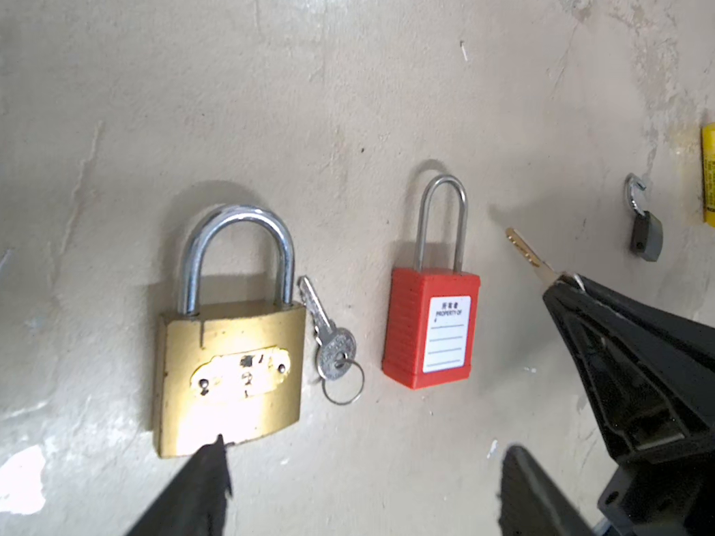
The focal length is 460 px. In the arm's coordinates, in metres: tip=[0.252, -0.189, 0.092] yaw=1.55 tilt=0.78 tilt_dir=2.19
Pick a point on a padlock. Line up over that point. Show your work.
Padlock: pixel (233, 346)
Spot straight below the gripper: (233, 381)
Gap right in the picture ≈ 0.000 m
Gap up in the picture ≈ 0.010 m
Picture right, in the arm's axes = (cos(yaw), sin(yaw)) = (cos(1.55), sin(1.55)) = (0.021, 1.000)
Picture up, in the arm's axes = (-sin(yaw), cos(yaw)) = (-1.000, 0.021)
Move = gap right · picture right + gap up · picture up = 0.000 · (0.021, 1.000) + 0.010 · (-1.000, 0.021) = (-0.010, 0.000) m
New position = tip + move = (0.252, -0.189) + (-0.010, 0.000) = (0.242, -0.189) m
Length of the move = √((-0.010)² + 0.000²) = 0.010 m
Lined up to begin with (within 0.02 m)? 0.010 < 0.02, so yes
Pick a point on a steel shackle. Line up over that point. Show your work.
Steel shackle: pixel (224, 215)
Spot straight below the gripper: (233, 381)
Gap right in the picture ≈ -0.001 m
Gap up in the picture ≈ 0.048 m
Picture right, in the arm's axes = (cos(yaw), sin(yaw)) = (cos(1.55), sin(1.55)) = (0.021, 1.000)
Picture up, in the arm's axes = (-sin(yaw), cos(yaw)) = (-1.000, 0.021)
Move = gap right · picture right + gap up · picture up = -0.001 · (0.021, 1.000) + 0.048 · (-1.000, 0.021) = (-0.048, 0.000) m
New position = tip + move = (0.252, -0.189) + (-0.048, 0.000) = (0.204, -0.189) m
Length of the move = √((-0.048)² + 0.000²) = 0.048 m
Lined up to begin with (within 0.02 m)? 0.048 ≥ 0.02, so no
